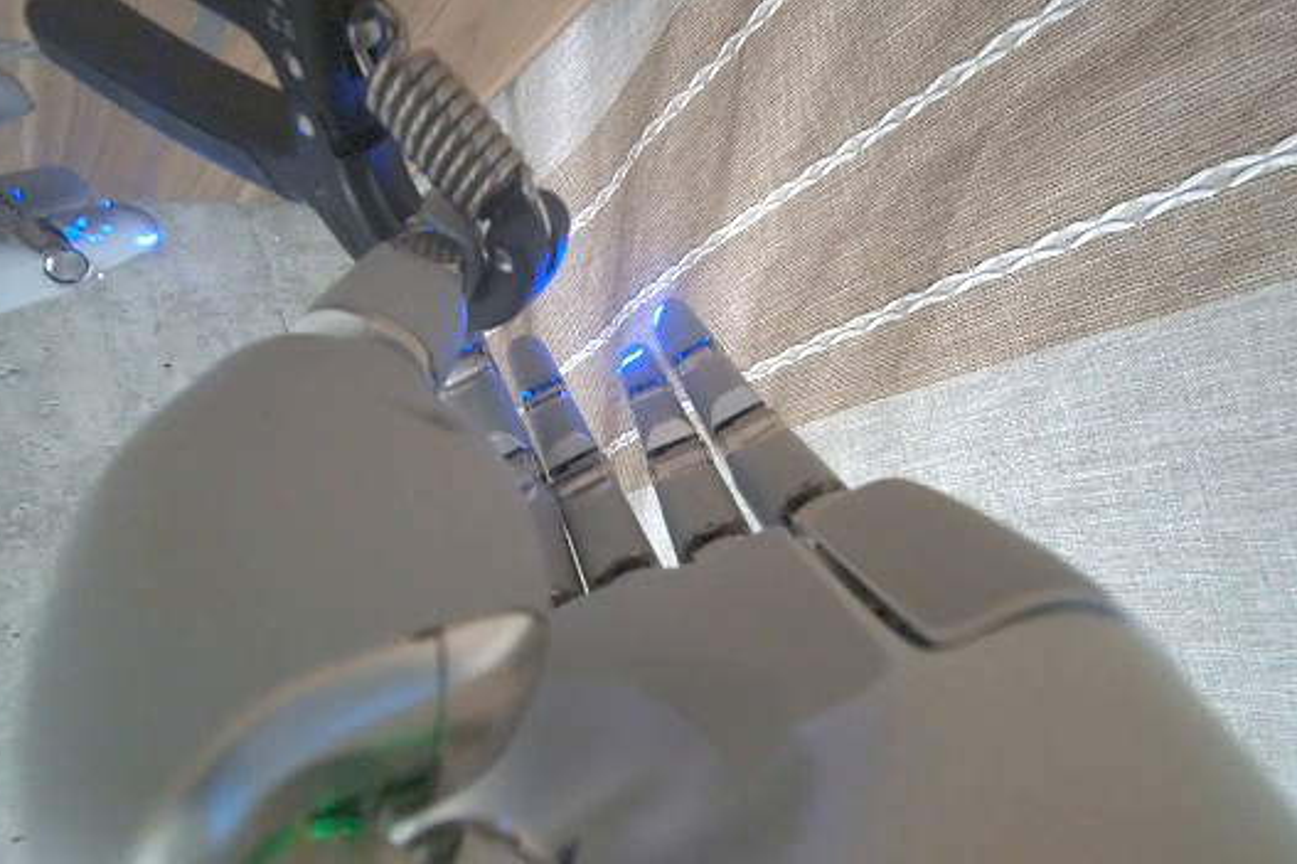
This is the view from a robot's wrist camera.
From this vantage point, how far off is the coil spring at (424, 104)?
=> 99mm
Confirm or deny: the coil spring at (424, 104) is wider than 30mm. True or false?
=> false
